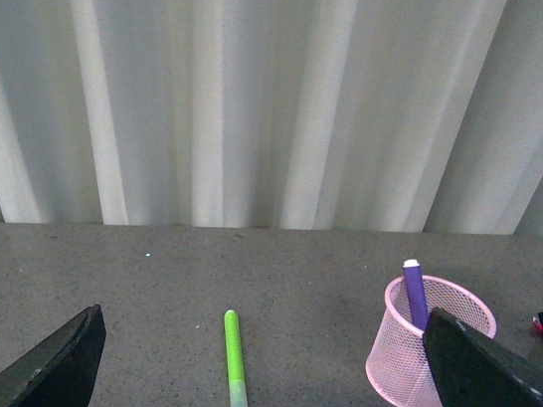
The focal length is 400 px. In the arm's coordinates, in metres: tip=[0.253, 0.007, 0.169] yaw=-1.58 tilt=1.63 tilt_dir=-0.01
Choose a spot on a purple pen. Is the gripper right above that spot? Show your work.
Purple pen: pixel (414, 279)
Going straight down, the gripper lands: below the picture
Gap right in the picture: about 0.173 m
Gap up in the picture: about 0.233 m
Picture right, in the arm's axes = (cos(yaw), sin(yaw)) = (cos(-1.58), sin(-1.58)) = (-0.009, -1.000)
Picture up, in the arm's axes = (-sin(yaw), cos(yaw)) = (1.000, -0.009)
Move = gap right * picture right + gap up * picture up = 0.173 * (-0.009, -1.000) + 0.233 * (1.000, -0.009) = (0.231, -0.175) m
Target = tip + move = (0.253, 0.007) + (0.231, -0.175) = (0.484, -0.168) m
Distance to move = sqrt(0.231^2 + (-0.175)^2) = 0.290 m
Lined up (within 0.02 m)? 0.290 >= 0.02, so no
